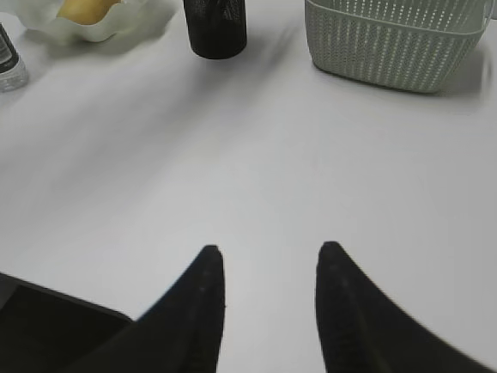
- Could you work out how far sideways the hand has to go to line up with the basket located at column 403, row 44 (mm)? Return JSON. Positive means left.
- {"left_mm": -148}
- Determine the vertical component, in the gripper camera image, of the basket located at column 403, row 44's offset from the gripper's pointing line. In mm, please. Return JSON. Positive means up.
- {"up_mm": 27}
- How far is the basket located at column 403, row 44 beyond where the jaws currently end, along the gripper axis (mm)? Return JSON.
- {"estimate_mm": 372}
